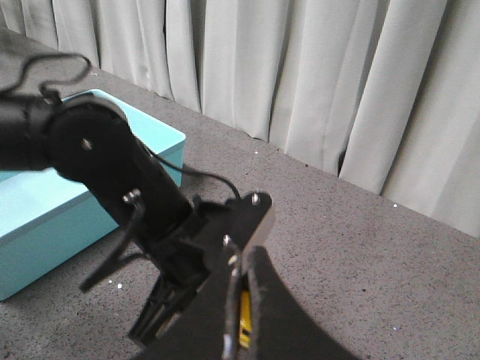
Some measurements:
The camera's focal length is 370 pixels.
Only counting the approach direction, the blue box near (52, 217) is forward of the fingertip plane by 28.9 centimetres.
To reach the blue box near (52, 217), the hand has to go left.
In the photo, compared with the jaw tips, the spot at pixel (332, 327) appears lower.
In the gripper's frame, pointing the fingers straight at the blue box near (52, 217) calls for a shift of 21.7 centimetres left and 13.0 centimetres down.
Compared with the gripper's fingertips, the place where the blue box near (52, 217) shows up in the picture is higher.
